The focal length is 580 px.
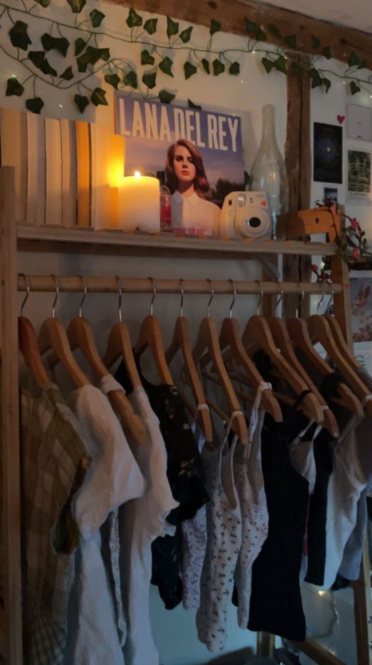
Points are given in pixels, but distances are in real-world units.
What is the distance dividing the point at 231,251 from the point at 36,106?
611 mm

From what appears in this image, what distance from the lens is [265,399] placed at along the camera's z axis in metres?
1.28

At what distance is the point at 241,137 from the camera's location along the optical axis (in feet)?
5.72

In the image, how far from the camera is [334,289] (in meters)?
1.55

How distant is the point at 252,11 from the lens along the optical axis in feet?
5.72

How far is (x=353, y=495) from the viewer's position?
4.51ft

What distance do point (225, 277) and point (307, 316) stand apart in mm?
305

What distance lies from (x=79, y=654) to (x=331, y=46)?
1853mm

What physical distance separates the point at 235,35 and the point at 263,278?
0.73m

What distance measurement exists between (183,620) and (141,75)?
5.16ft

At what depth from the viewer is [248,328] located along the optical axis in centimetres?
148

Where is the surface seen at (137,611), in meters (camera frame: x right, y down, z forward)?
(-0.09, 0.54, 1.14)

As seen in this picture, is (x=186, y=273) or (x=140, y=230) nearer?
(x=140, y=230)

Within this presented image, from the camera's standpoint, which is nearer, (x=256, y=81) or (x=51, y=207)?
(x=51, y=207)

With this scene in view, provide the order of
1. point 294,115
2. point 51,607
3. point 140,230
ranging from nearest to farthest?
point 51,607 < point 140,230 < point 294,115

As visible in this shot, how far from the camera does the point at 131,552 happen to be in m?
1.15

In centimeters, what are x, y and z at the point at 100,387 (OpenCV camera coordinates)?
(-17, 11, 118)

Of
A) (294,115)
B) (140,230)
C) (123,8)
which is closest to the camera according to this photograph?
(140,230)

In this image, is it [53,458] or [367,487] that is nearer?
[53,458]

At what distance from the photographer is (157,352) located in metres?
1.29

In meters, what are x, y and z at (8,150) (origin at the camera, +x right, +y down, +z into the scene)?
(-0.39, -0.40, 1.26)

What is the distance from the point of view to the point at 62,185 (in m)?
1.33

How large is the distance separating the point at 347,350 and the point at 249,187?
58 centimetres
